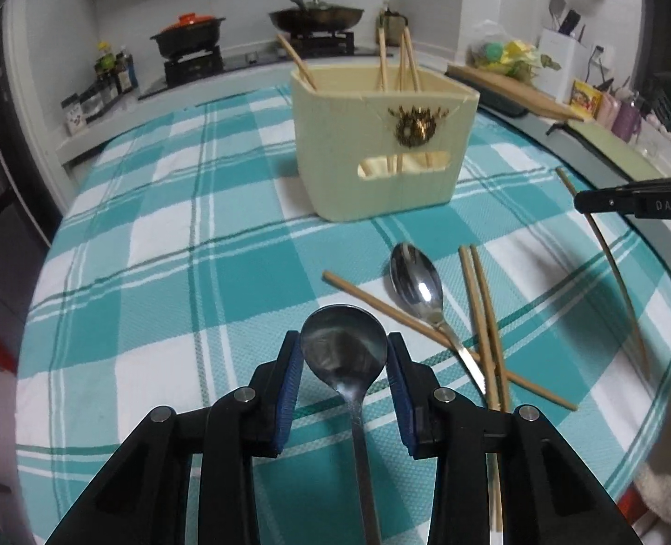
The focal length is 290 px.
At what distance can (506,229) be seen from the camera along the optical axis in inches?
10.49

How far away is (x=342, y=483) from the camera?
13.2 centimetres

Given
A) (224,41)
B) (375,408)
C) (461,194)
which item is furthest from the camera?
(224,41)

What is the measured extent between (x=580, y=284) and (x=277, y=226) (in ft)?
1.043

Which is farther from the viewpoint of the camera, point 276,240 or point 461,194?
point 461,194

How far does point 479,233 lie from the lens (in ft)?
0.859

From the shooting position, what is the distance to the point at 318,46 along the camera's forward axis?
0.724 metres

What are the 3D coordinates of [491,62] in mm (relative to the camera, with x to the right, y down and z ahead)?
(497, -674, 635)

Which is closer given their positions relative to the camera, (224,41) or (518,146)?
(518,146)

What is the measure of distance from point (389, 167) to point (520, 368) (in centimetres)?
19.8

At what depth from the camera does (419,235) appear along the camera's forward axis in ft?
0.847

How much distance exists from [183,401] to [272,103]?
558 millimetres

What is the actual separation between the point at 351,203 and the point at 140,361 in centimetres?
22.4

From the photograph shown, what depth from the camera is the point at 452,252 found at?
0.803 feet

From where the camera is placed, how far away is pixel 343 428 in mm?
155

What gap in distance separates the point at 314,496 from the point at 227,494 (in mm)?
119

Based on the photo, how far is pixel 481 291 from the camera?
0.214 m

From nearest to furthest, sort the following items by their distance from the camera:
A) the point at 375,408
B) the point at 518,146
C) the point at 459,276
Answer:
1. the point at 375,408
2. the point at 459,276
3. the point at 518,146

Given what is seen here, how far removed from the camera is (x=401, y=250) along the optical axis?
0.700 ft

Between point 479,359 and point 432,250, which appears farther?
point 432,250

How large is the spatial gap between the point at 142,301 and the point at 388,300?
211 mm

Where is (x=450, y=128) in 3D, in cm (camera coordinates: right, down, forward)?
(10.1, -12.7, 21.6)

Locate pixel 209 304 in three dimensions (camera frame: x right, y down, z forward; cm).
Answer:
(-9.9, 2.6, 21.1)
